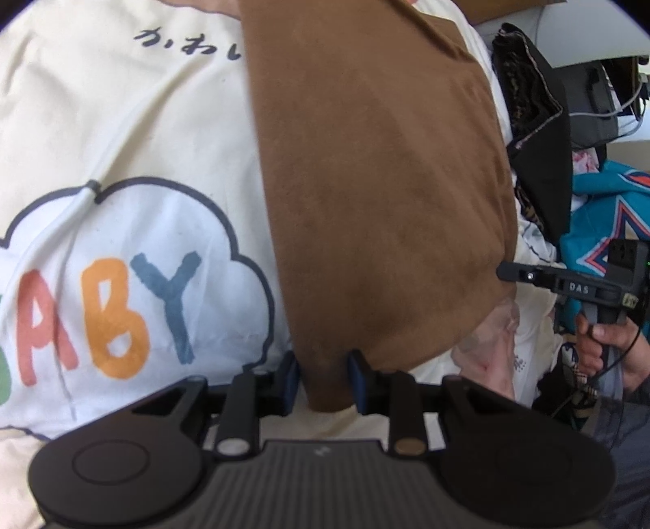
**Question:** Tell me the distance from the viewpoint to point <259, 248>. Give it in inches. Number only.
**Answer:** 5.4

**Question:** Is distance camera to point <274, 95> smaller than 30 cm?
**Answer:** Yes

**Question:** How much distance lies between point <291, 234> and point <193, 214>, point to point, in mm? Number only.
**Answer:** 47

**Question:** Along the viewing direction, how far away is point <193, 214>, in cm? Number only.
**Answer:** 12.1

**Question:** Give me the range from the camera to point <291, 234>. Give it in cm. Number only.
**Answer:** 14.1

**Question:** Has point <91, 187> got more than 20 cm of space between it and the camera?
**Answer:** No

